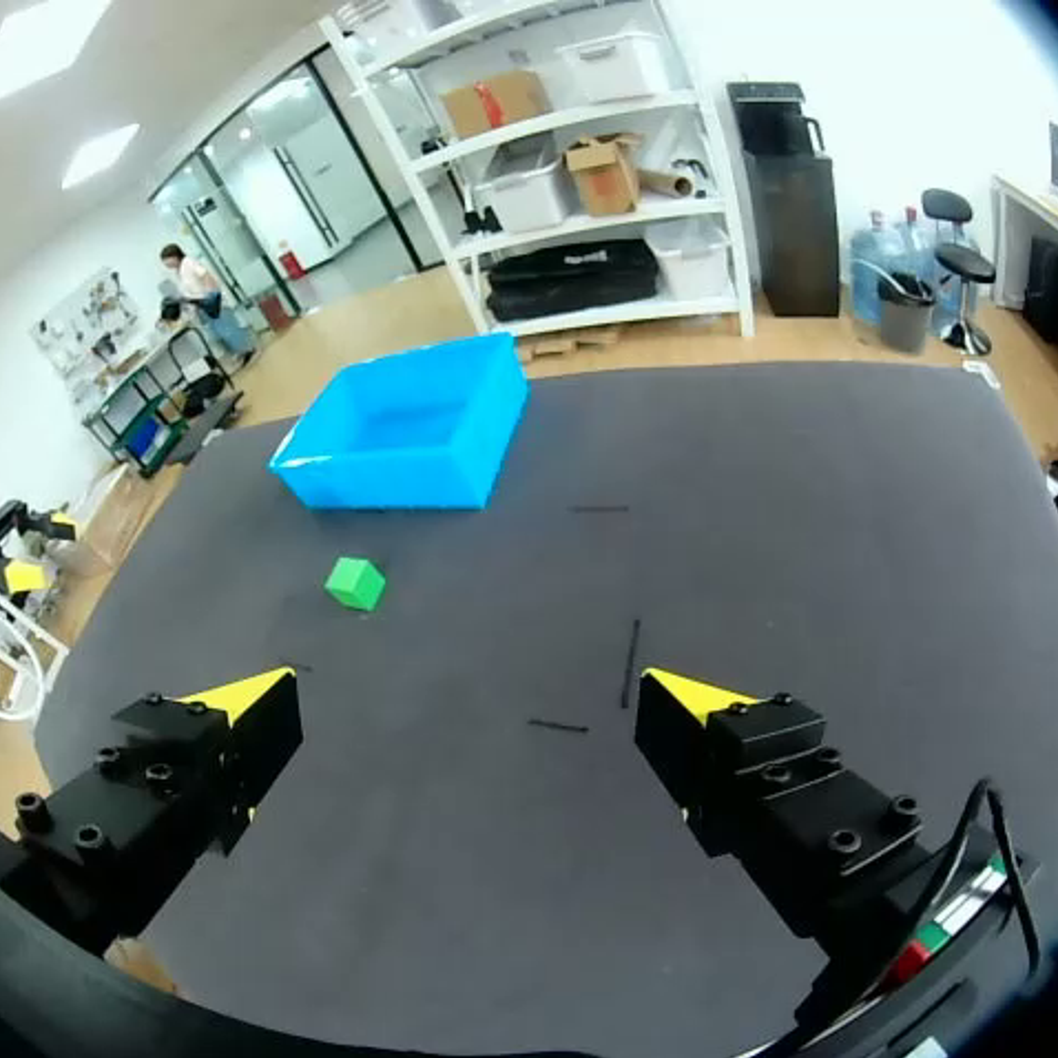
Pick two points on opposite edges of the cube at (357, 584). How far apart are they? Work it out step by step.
Actual span ~ 4.7 cm
Edges: (332, 570), (382, 598)
Span in pixels = sqrt((382 - 332)**2 + (598 - 570)**2) = 57 px
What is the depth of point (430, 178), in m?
2.689
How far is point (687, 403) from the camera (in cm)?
38.1
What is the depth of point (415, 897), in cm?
20.2
